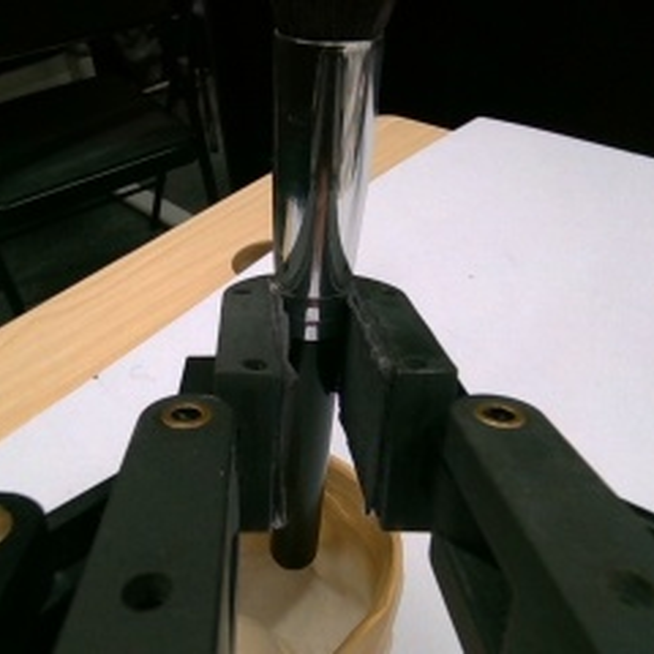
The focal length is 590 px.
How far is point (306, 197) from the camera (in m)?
0.09
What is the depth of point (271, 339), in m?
0.09
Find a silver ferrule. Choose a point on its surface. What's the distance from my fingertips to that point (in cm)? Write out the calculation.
Where the fingertips would meet: pixel (322, 337), depth ≈ 11.2 cm
Silver ferrule: pixel (322, 69), depth ≈ 7.4 cm
Forward = object depth - fingertip depth = 7.4 - 11.2 = -3.8 cm
Right of the fingertips ≈ -0.3 cm
Down from the fingertips ≈ -3.4 cm
Straight-line distance = √(forward² + right² + down²) = √((-3.8)² + (-0.3)² + (-3.4)²) = 5.1 cm
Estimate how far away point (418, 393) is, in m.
0.08
